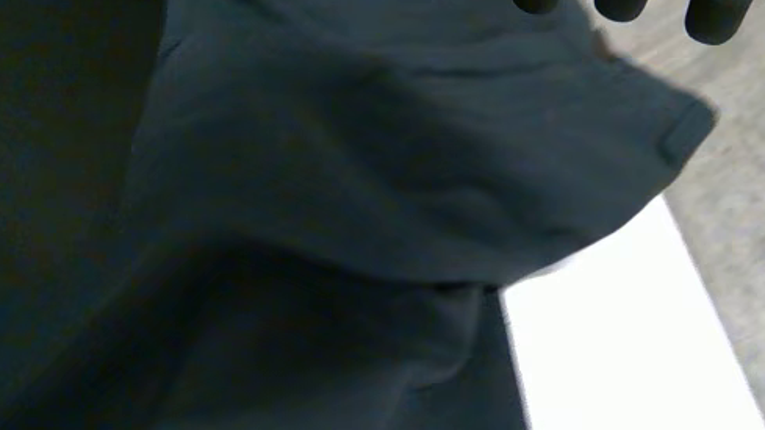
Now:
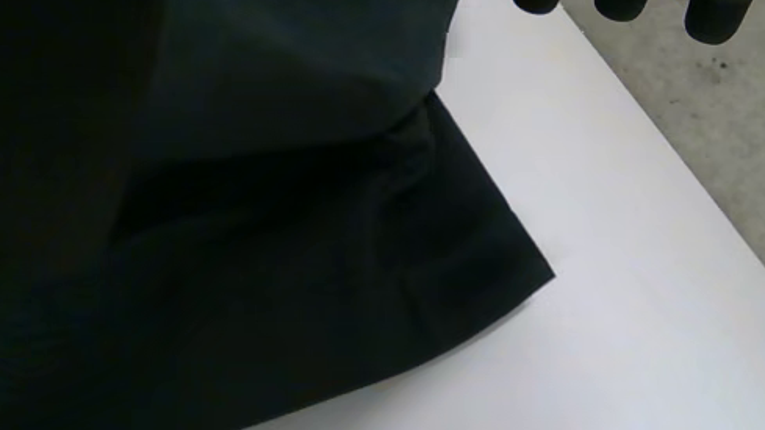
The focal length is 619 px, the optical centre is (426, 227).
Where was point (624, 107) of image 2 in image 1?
[675, 265]
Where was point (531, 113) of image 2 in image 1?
[575, 273]
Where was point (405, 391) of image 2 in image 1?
out of view
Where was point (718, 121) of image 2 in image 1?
out of view
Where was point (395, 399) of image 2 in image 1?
out of view
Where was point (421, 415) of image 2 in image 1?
out of view
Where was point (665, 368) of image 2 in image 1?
out of view
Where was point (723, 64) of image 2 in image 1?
out of view
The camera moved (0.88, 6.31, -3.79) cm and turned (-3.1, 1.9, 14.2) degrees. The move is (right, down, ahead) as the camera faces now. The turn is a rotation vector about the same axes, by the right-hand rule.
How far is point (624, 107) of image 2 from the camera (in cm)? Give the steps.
Match in image 1: (675, 265)
Lens distortion: small
Without the rotation = (675, 265) rotated by (3.1, -1.9, -14.2) degrees = (649, 173)
Disparity in y = 173 − 107 = 66 px
Pixels from centre = 173 − 227 = -54 px
Depth = (focal length × move down − pixels from centre × move ahead) ÷ disparity = (619 × 6.31 − (-54) × (-3.79)) ÷ 66 = (3905.89 − 204.66) ÷ 66 = 3701.23 ÷ 66 = 56.1 cm
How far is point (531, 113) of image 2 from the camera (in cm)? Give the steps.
Match in image 1: (575, 273)
Lens distortion: small
Without the rotation = (575, 273) rotated by (3.1, -1.9, -14.2) degrees = (556, 204)
Disparity in y = 204 − 113 = 91 px
Pixels from centre = 204 − 227 = -23 px
Depth = (focal length × move down − pixels from centre × move ahead) ÷ disparity = (619 × 6.31 − (-23) × (-3.79)) ÷ 91 = (3905.89 − 87.17) ÷ 91 = 3818.72 ÷ 91 = 42.0 cm
